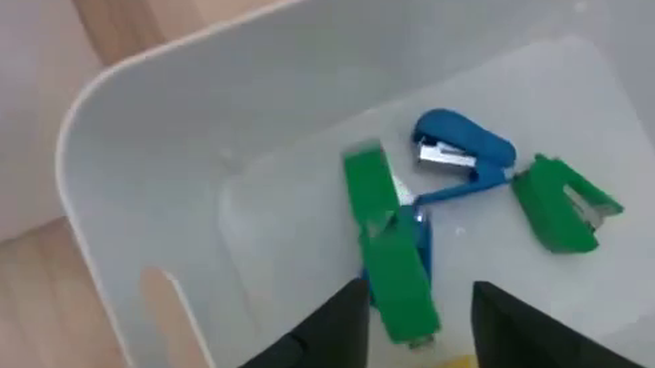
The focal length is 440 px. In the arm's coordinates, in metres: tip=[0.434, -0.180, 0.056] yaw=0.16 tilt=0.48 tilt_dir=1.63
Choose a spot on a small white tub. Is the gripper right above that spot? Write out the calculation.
Small white tub: at (112, 102)
Spot straight below the gripper: (408, 294)
Offset right in the image ~ -0.073 m
Offset up in the image ~ 0.044 m
Image right, in the arm's axes = (cos(yaw), sin(yaw)) = (cos(0.16), sin(0.16)) = (0.987, 0.159)
Image up, in the arm's axes = (-sin(yaw), cos(yaw)) = (-0.159, 0.987)
Move = offset right * image right + offset up * image up = -0.073 * (0.987, 0.159) + 0.044 * (-0.159, 0.987) = (-0.079, 0.032) m
Goal = tip + move = (0.434, -0.180) + (-0.079, 0.032) = (0.355, -0.148) m
Distance to move = sqrt((-0.079)**2 + 0.032**2) = 0.085 m
Lined up (within 0.02 m)? 0.085 >= 0.02, so no
